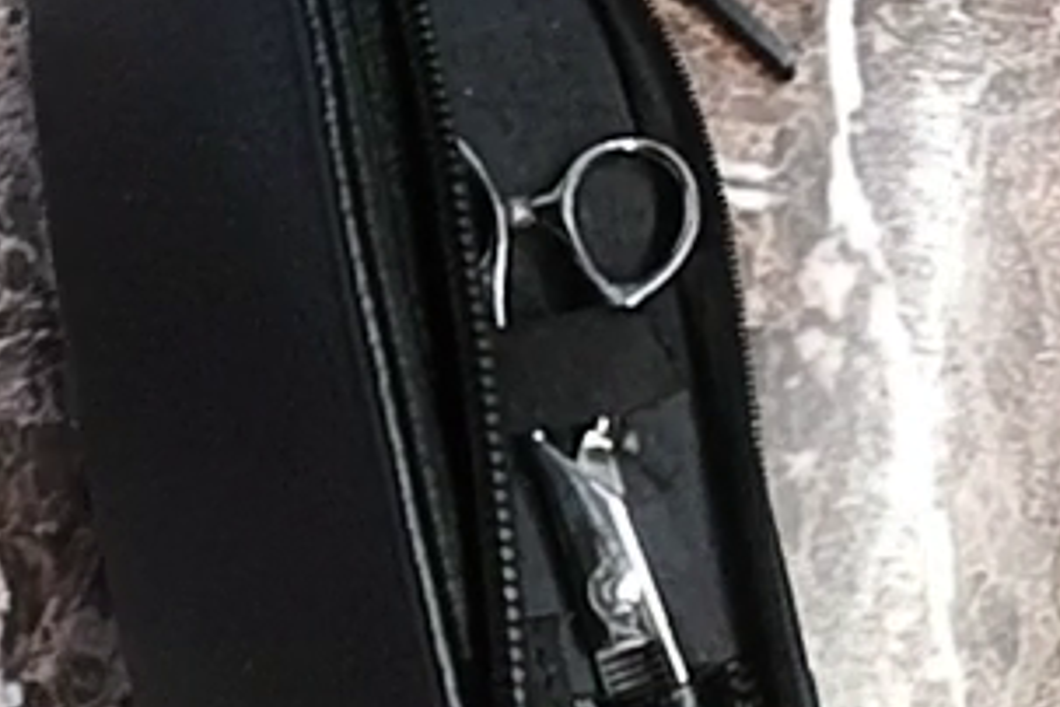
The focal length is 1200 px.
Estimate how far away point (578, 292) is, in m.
0.20
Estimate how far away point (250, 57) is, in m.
0.13
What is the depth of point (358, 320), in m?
0.11
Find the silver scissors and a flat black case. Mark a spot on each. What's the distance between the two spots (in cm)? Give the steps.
Silver scissors: at (603, 225), depth: about 20.7 cm
Flat black case: at (236, 320), depth: about 13.1 cm
Offset across the image: about 4.8 cm
Depth offset = 20.7 - 13.1 = 7.6 cm
Total distance = sqrt(offset across the image^2 + depth offset^2) = sqrt(4.8^2 + 7.6^2) = 9.0 cm
